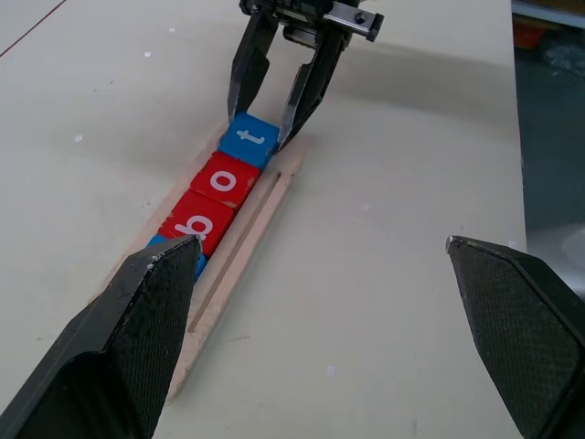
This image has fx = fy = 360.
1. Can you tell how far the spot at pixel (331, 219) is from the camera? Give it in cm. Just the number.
21.0
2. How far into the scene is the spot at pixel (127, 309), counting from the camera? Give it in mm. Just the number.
64
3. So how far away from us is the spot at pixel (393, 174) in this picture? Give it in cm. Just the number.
23.0
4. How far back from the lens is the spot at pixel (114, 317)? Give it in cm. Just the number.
6.2
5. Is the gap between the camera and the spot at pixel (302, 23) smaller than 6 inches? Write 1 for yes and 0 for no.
0
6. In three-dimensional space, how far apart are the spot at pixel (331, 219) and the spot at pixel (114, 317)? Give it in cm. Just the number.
15.8
